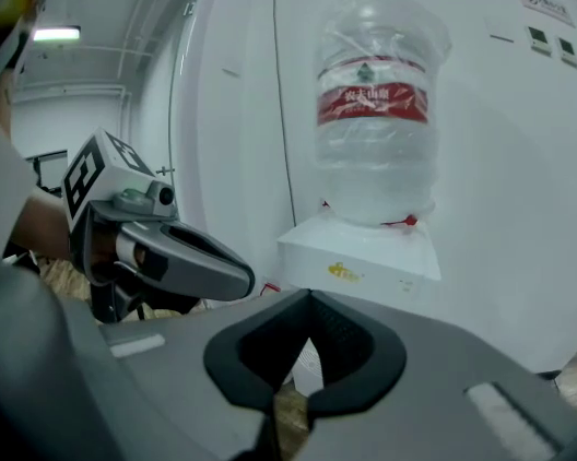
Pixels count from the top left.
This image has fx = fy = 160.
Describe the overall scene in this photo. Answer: The view looks over a grey gripper with black jaws in an indoor space with white walls. A big clear water bottle with a red and white label sits upside down on a white dispenser. On the left, a hand holds another grey gripper device topped with a black-and-white marker cube.
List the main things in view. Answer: Water bottle, white dispenser, two grey grippers, marker cube, a hand, ceiling light, white walls.
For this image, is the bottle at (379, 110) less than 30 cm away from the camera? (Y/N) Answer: Y.
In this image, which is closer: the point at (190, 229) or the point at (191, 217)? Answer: point at (190, 229)
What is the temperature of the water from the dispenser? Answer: The photo can't show that.
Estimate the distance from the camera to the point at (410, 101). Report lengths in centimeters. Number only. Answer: 15.2
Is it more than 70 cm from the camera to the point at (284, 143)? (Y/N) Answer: N.
